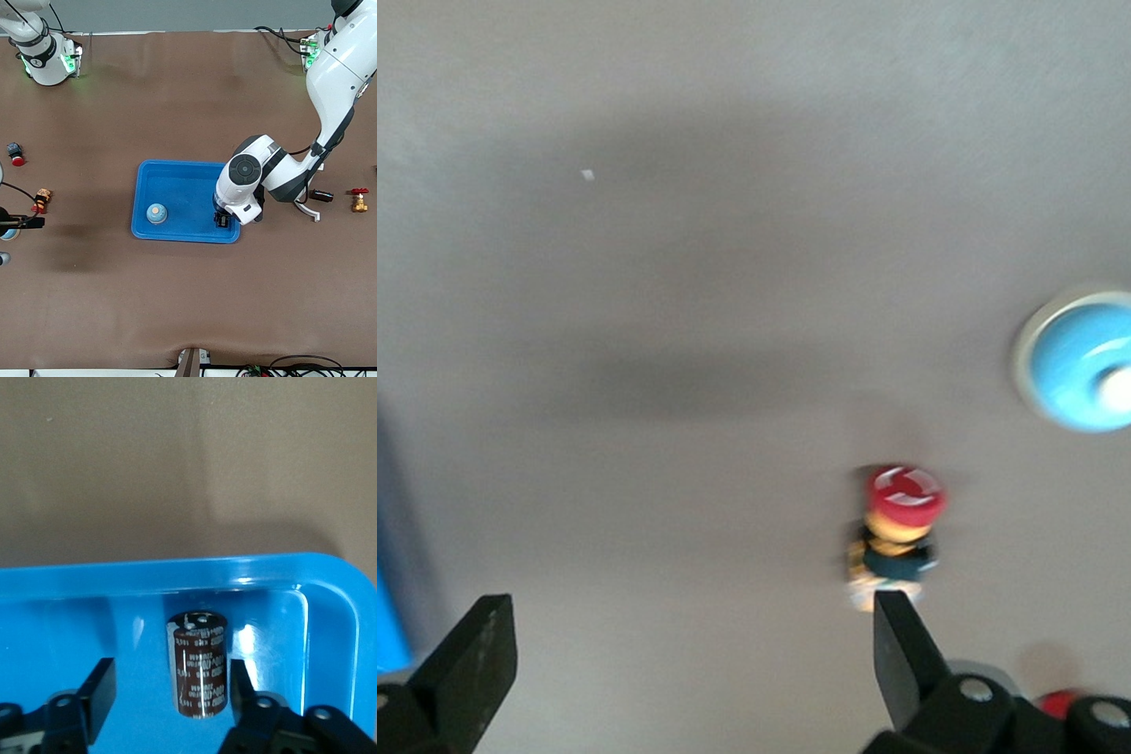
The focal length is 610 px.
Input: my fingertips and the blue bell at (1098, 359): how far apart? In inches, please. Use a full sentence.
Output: Right now, the blue bell at (1098, 359) is 7.9 inches from the gripper tips.
